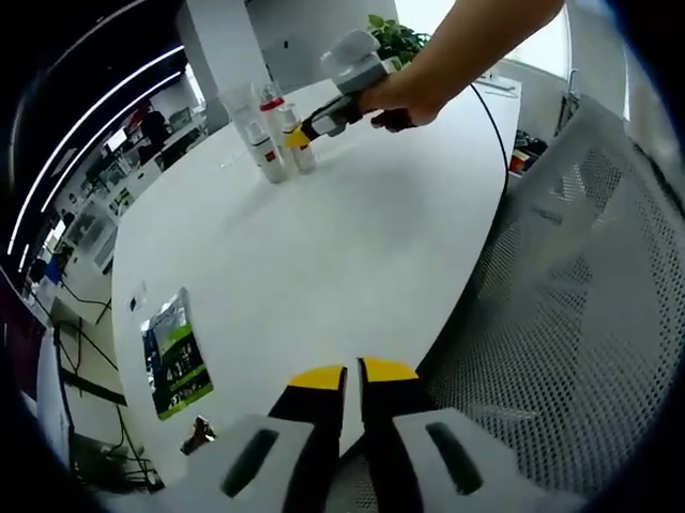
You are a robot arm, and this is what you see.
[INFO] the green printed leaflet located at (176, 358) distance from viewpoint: 19.2 cm
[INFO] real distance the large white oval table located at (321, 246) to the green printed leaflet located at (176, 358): 22.9 cm
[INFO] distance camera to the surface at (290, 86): 257.5 cm
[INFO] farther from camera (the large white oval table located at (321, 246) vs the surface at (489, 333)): The large white oval table located at (321, 246)
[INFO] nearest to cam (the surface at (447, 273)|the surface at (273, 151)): The surface at (447, 273)
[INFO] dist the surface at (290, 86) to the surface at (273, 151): 335.4 cm
